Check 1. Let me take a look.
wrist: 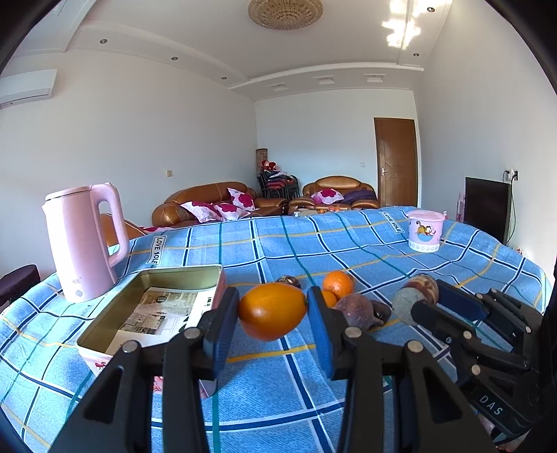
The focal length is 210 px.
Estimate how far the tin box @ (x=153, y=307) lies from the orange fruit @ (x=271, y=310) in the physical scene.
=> 0.3 m.
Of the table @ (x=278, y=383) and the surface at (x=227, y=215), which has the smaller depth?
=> The table @ (x=278, y=383).
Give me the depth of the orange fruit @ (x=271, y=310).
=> 0.1 m.
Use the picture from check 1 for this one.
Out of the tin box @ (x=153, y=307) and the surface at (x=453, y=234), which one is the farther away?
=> The surface at (x=453, y=234).
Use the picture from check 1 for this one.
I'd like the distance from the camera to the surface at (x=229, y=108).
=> 3.6 m.
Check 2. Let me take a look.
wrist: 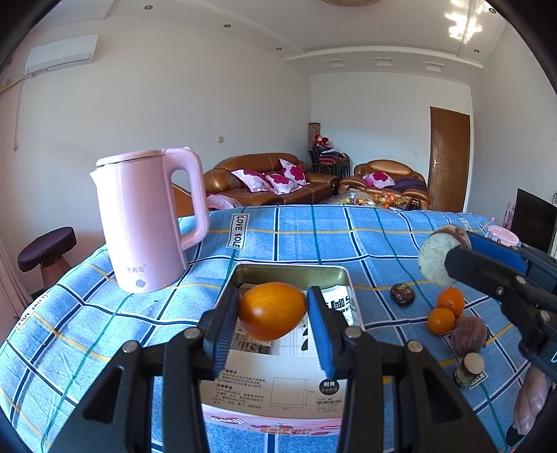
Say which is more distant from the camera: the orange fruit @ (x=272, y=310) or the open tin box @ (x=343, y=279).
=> The open tin box.
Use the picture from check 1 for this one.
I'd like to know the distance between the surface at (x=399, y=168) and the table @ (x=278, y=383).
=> 4.6 m.
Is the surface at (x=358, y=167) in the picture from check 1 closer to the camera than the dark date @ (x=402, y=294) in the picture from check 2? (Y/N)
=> N.
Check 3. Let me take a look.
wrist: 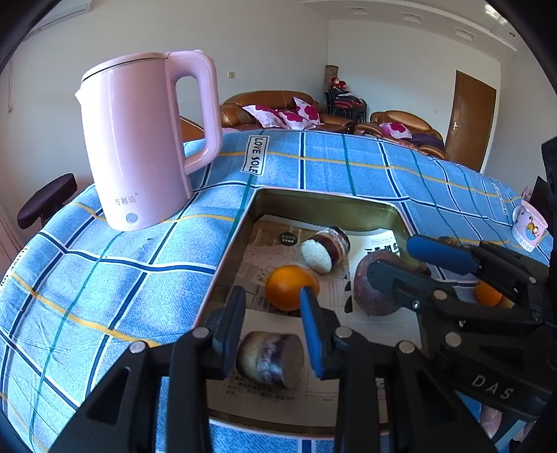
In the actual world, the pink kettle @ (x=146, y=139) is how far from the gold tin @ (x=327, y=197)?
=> 0.2 m.
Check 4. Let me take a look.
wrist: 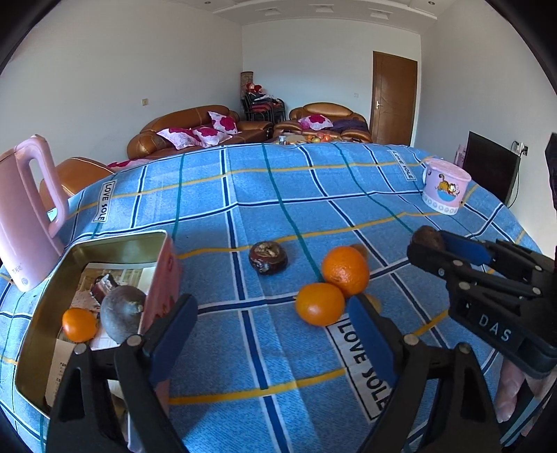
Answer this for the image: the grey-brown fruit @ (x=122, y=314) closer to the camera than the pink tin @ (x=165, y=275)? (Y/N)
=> Y.
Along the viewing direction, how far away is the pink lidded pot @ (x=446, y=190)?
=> 0.3 m.
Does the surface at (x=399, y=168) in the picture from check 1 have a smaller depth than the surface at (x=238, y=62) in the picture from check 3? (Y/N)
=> N.
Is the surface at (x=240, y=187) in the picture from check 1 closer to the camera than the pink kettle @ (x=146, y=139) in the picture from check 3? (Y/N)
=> N.
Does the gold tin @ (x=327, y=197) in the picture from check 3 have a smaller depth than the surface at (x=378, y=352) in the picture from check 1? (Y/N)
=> N.
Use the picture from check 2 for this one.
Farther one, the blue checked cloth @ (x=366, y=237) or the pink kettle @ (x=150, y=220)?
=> The blue checked cloth.
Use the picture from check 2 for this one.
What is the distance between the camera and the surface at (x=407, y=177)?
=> 3.1 m.
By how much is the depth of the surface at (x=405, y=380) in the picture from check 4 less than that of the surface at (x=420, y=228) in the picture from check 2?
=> 0.4 m.
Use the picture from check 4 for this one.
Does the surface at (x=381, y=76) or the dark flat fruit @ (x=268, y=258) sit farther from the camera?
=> The surface at (x=381, y=76).
